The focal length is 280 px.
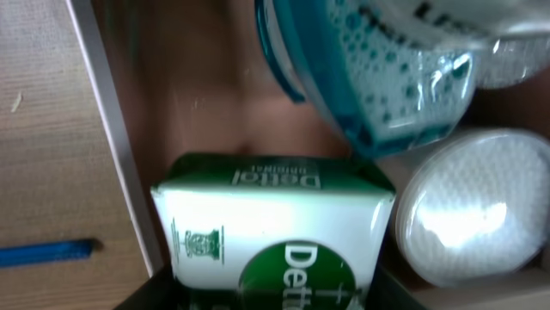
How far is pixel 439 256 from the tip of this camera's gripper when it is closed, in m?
0.092

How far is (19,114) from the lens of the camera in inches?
6.74

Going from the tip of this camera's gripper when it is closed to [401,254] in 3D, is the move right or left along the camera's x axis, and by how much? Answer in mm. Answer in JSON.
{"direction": "right", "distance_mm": 64}

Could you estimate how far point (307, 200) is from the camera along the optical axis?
6.1 centimetres

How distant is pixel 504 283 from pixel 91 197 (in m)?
0.250

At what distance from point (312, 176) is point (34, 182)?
208mm

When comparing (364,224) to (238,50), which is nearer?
(364,224)

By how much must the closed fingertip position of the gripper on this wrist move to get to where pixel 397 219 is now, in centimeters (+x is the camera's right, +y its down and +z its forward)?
(5.7, -0.5, 3.2)

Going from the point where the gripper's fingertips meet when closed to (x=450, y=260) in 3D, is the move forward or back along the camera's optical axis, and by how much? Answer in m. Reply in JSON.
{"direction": "forward", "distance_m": 0.042}

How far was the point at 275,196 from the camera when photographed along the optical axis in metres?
0.061

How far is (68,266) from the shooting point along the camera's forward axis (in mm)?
208

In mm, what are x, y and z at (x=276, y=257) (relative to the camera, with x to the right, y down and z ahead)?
(0, 23, 64)

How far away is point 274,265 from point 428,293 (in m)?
0.115

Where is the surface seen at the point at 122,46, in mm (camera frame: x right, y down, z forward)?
(-90, -64, 163)

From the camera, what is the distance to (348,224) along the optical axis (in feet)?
0.204

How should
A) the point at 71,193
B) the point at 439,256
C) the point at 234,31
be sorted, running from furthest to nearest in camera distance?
1. the point at 71,193
2. the point at 234,31
3. the point at 439,256

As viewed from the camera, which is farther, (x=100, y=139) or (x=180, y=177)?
(x=100, y=139)

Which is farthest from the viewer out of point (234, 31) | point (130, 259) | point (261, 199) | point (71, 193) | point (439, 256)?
point (130, 259)

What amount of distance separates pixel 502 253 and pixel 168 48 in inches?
8.40

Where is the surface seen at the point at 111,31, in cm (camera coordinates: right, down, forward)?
(-9.5, -7.2, 16.0)

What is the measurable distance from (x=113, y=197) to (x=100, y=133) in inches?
1.81

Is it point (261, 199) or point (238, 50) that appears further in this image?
point (238, 50)

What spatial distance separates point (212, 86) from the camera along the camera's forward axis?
0.177 metres

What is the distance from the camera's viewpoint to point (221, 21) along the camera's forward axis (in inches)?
6.51

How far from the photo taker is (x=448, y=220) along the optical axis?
130 millimetres

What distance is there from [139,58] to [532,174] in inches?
8.40

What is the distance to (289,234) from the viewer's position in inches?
2.47
